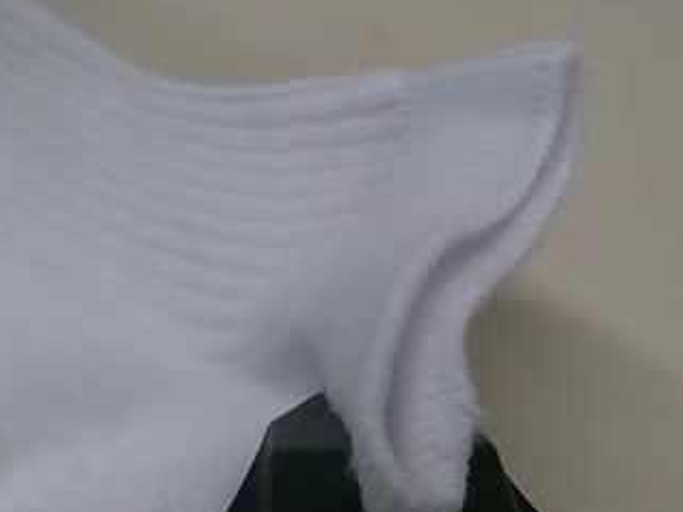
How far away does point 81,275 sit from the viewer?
12.3cm

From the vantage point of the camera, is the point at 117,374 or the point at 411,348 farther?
the point at 117,374

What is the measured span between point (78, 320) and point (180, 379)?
1.8 centimetres

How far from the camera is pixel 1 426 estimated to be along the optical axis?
0.105 metres

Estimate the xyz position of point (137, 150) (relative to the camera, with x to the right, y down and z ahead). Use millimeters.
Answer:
(-33, -17, 137)

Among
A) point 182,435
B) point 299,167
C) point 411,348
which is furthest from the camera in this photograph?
point 299,167

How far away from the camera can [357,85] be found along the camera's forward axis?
0.133 m

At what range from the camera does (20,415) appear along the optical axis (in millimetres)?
106

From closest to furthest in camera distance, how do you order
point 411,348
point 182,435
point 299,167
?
point 411,348
point 182,435
point 299,167

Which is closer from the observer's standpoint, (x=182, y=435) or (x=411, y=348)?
(x=411, y=348)

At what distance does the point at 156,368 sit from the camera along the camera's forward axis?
0.112 m

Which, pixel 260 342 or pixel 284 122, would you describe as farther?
pixel 284 122

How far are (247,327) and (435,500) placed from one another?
5.3 centimetres

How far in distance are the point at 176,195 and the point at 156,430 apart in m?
0.041

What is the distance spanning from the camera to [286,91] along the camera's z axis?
0.139 metres

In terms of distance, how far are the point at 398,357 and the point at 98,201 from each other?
2.76 inches

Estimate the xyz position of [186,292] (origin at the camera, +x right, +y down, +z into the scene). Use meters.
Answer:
(-0.022, 0.005, 0.120)

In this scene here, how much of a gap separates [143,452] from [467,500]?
4.9cm

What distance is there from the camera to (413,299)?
87 mm

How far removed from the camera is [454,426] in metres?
0.071

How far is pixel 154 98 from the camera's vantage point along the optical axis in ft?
0.474

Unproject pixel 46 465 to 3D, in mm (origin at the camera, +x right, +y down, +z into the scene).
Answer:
(-37, 26, 102)
